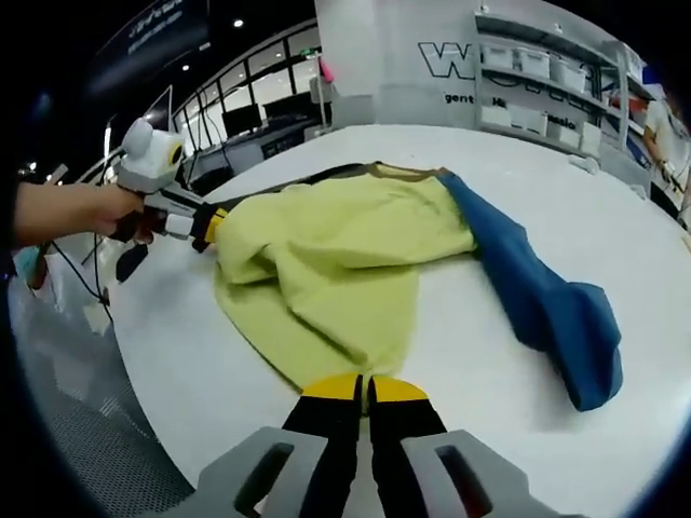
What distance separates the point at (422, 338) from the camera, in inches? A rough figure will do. 6 in.
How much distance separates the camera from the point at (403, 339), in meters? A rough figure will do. 0.14 m.
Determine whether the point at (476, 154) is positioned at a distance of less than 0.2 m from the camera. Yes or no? No.
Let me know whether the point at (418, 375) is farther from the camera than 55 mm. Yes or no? Yes.
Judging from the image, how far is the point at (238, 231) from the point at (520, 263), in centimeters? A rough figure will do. 23 cm.
